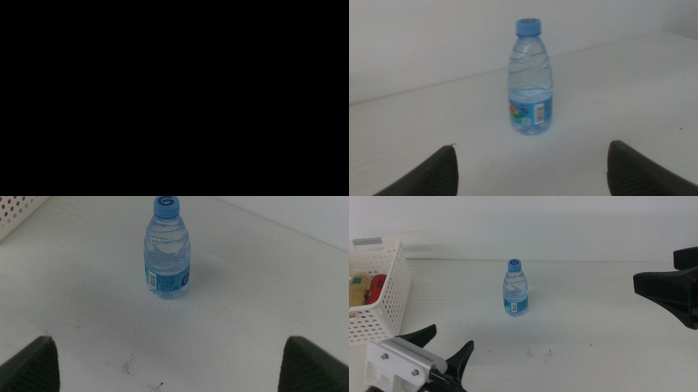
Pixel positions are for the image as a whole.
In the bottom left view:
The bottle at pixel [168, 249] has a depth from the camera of 465 millimeters.
